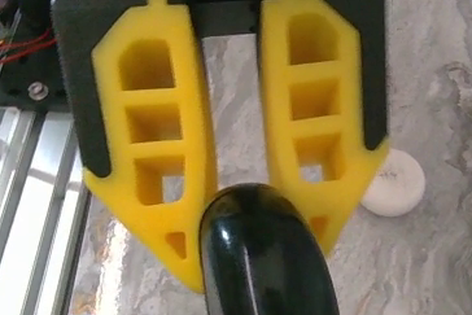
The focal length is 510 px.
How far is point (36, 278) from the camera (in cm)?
31.8
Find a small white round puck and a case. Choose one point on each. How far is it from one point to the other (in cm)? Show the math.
Small white round puck: at (394, 186), depth: about 34.0 cm
Case: at (274, 314), depth: about 8.1 cm
Offset in the image plane: about 6.9 cm
Depth offset = 34.0 - 8.1 = 25.9 cm
Straight-line distance = sqrt(offset in the image plane^2 + depth offset^2) = sqrt(6.9^2 + 25.9^2) = 26.8 cm
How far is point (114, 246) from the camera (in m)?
0.330
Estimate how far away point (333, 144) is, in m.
0.112
